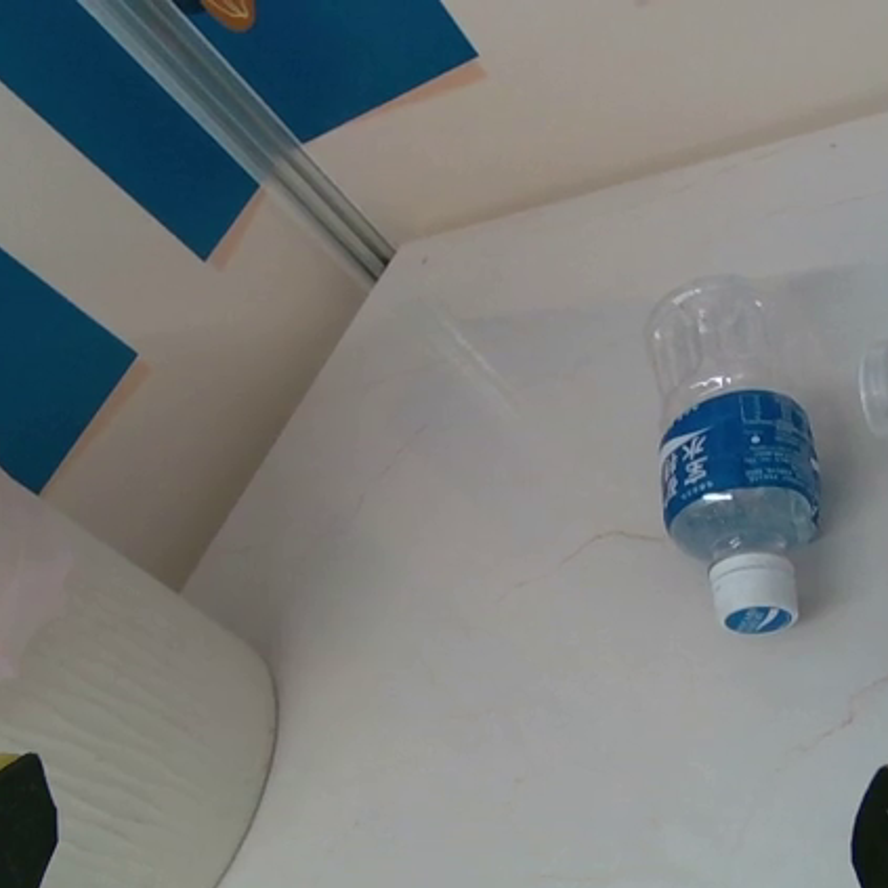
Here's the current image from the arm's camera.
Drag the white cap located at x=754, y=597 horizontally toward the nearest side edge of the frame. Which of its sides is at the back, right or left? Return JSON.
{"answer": "left"}

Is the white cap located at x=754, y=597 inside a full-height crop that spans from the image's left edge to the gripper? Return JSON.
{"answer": "no"}

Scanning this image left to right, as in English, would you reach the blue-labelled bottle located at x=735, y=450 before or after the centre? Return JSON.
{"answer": "after"}

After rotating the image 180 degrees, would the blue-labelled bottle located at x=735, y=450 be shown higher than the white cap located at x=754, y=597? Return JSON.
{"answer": "no"}

